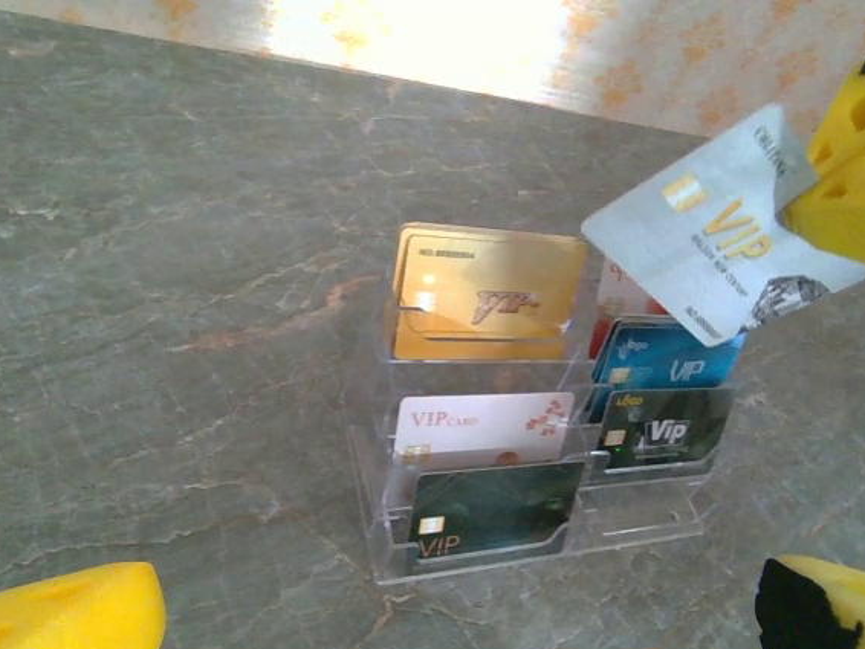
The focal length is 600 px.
**I wonder which is closer to the gripper fingertips, the white credit card at pixel (506, 428) or the black credit card at pixel (651, 426). Answer in JSON.**
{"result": "white credit card"}

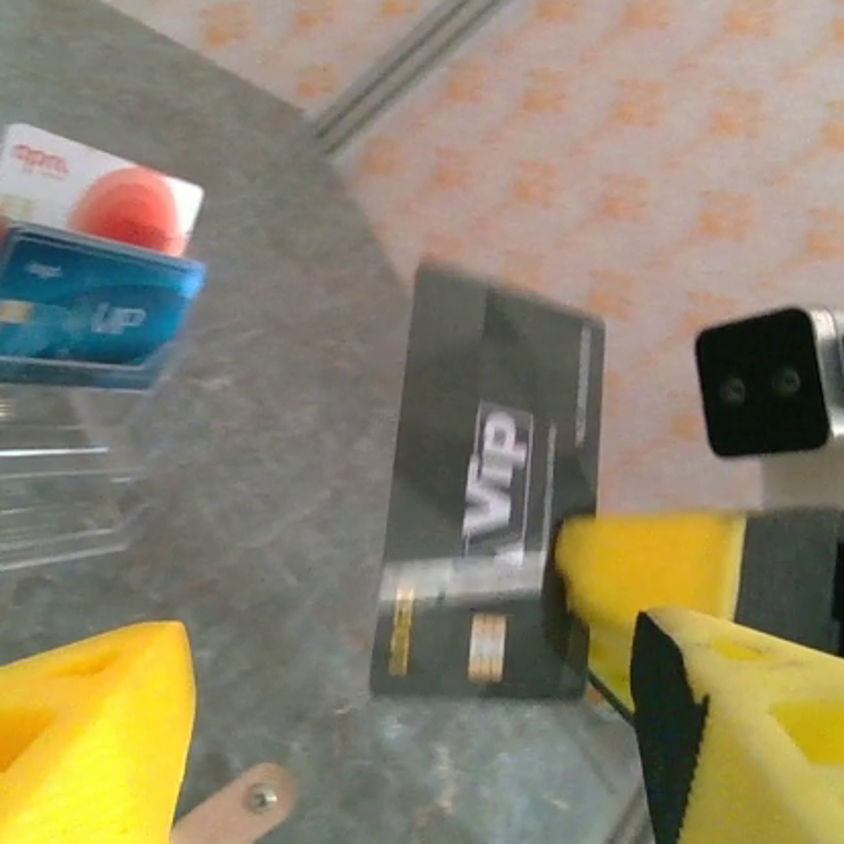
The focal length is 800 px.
**I wonder which is closer to the gripper fingertips, the black VIP card at pixel (497, 432) or the blue VIP card at pixel (78, 310). Answer in JSON.**
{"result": "black VIP card"}

